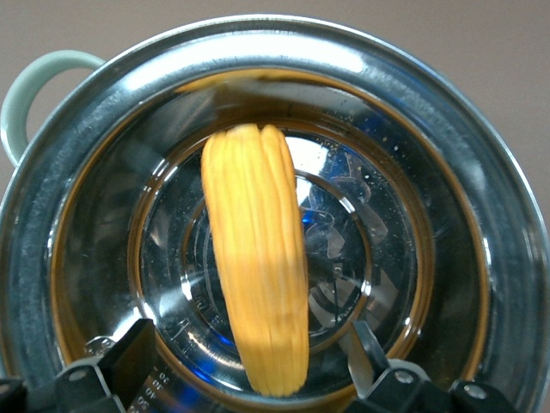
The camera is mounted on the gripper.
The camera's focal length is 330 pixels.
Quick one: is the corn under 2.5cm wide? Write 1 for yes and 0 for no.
0
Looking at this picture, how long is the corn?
About 14.4cm
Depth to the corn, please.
About 15.5cm
